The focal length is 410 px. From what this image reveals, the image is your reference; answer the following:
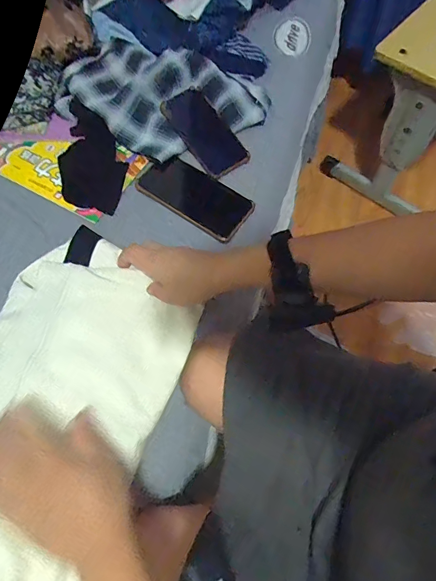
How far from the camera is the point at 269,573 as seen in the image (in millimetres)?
386

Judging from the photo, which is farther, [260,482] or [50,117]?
[50,117]

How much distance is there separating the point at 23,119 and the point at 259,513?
666 millimetres

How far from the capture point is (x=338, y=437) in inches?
17.03

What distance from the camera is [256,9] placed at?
2.402 feet

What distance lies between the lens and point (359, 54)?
1.156 metres

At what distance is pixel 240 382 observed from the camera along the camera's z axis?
46.8 cm

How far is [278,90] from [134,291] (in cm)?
42.9

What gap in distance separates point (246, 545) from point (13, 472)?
233mm

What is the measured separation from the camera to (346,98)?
131.4 centimetres

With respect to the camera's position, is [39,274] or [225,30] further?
[225,30]

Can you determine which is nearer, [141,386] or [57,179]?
[141,386]

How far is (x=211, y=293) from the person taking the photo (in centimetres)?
44.2

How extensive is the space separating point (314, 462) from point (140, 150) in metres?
0.492

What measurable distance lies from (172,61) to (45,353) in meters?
0.481

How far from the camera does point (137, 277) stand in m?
0.509

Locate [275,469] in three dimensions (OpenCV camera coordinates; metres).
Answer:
(0.062, 0.194, 0.443)

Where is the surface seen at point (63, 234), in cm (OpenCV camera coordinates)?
(-21.7, -7.8, 57.3)

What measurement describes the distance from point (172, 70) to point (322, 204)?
602 mm

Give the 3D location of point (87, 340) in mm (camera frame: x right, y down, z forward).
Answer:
(-156, 60, 485)

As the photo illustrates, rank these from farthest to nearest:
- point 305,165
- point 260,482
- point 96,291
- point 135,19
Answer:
point 305,165 → point 135,19 → point 96,291 → point 260,482

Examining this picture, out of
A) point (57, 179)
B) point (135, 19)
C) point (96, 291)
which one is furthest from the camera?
point (135, 19)

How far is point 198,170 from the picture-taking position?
0.616 metres
